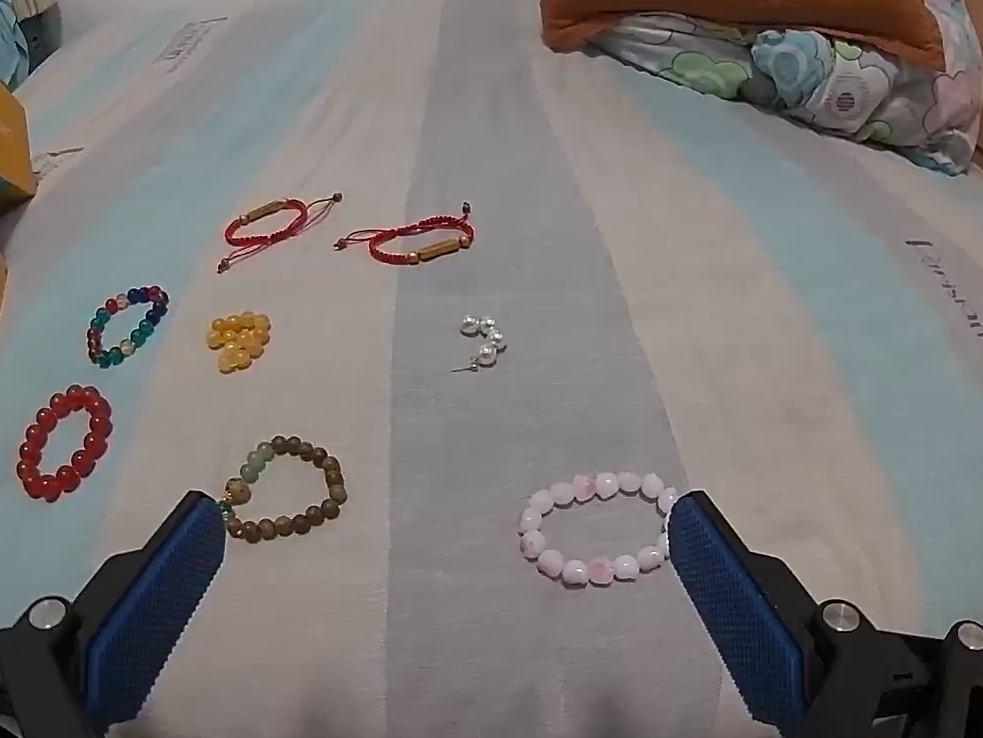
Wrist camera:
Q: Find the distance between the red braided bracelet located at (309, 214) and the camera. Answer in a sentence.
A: The depth is 41.7 centimetres.
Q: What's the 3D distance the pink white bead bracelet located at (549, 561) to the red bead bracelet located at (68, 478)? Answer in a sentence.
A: My estimate is 25.8 centimetres.
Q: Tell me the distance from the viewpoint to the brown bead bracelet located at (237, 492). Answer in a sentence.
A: I'd estimate 24.2 centimetres.
